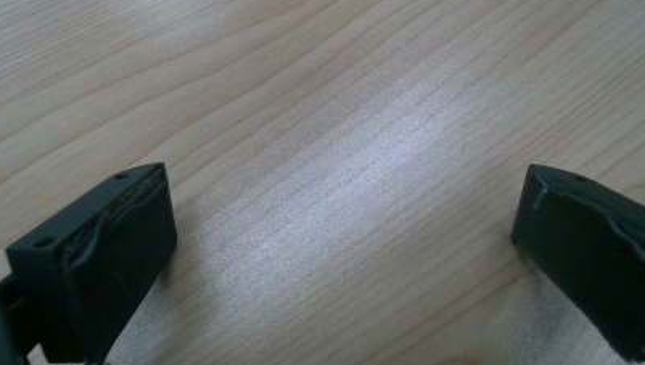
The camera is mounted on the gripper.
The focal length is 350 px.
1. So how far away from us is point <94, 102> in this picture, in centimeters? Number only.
11.3
